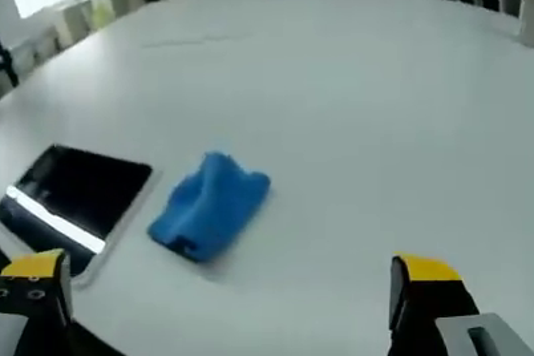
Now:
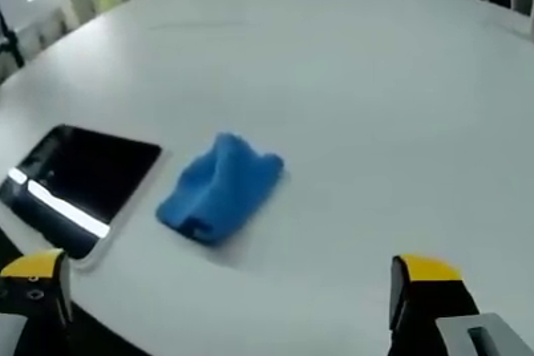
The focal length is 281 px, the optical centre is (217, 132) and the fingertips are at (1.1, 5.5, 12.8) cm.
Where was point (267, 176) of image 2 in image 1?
[254, 194]
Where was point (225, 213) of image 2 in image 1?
[213, 231]
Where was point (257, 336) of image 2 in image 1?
[247, 347]
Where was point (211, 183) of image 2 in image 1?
[200, 203]
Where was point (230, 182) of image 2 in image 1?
[218, 201]
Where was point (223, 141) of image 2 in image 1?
[211, 161]
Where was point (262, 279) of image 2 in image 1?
[251, 293]
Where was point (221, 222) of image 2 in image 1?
[209, 240]
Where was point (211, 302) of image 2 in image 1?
[203, 315]
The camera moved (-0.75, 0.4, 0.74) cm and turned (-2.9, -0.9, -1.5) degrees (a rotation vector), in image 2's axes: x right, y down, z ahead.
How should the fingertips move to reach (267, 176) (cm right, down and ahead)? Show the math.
In image 1: (254, 194)
Lens distortion: small
Without the rotation = (254, 194) rotated by (2.9, 0.9, 1.5) degrees = (257, 180)
Shift in x = 257 - 267 = -10 px
Pixels from centre = 257 - 217 = 40 px
Depth = (focal length * move right - pixels from centre * move ahead) / shift = (281 * (-0.75) - 40 * 0.74) / (-10) = (-210.75 - 29.6) / (-10) = -240.35 / (-10) = 24.0 cm
Right of the camera = (x - centre x) * depth / focal length = (267 - 217) * 24.0 / 281 = 4.3 cm
Down from the camera = (y - centre y) * depth / focal length = (176 - 132) * 24.0 / 281 = 3.8 cm
Offset = (right, down, depth) - fingertips = (4.3, 3.8, 24.0) - (1.1, 5.5, 12.8) = (3.2, -1.7, 11.2) cm
Would the fingertips close on that exact spot? no
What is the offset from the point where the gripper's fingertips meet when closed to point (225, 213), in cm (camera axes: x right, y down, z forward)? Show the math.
In image 1: (213, 231)
Lens distortion: small
Without the rotation = (213, 231) rotated by (2.9, 0.9, 1.5) degrees = (215, 215)
Shift in x = 215 - 225 = -10 px
Pixels from centre = 215 - 217 = -2 px
Depth = (focal length * move right - pixels from centre * move ahead) / shift = (281 * (-0.75) - (-2) * 0.74) / (-10) = (-210.75 - (-1.48)) / (-10) = -209.27 / (-10) = 20.9 cm
Right of the camera = (x - centre x) * depth / focal length = (225 - 217) * 20.9 / 281 = 0.6 cm
Down from the camera = (y - centre y) * depth / focal length = (213 - 132) * 20.9 / 281 = 6.0 cm
Offset = (right, down, depth) - fingertips = (0.6, 6.0, 20.9) - (1.1, 5.5, 12.8) = (-0.5, 0.5, 8.1) cm
Would the fingertips close on that exact spot? no
